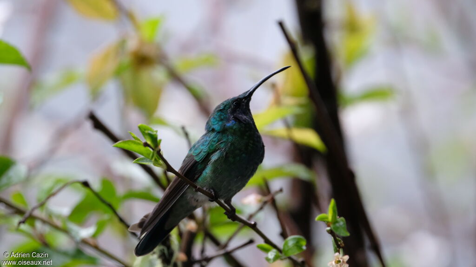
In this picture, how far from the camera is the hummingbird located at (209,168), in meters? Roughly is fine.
about 0.33 m
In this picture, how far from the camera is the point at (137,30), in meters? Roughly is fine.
about 0.43 m
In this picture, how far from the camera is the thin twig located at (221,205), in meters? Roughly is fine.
about 0.27 m
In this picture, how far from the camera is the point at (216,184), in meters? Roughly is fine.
about 0.33 m
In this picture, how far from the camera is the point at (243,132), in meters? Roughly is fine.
about 0.33 m
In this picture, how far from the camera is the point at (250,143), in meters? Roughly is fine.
about 0.32 m
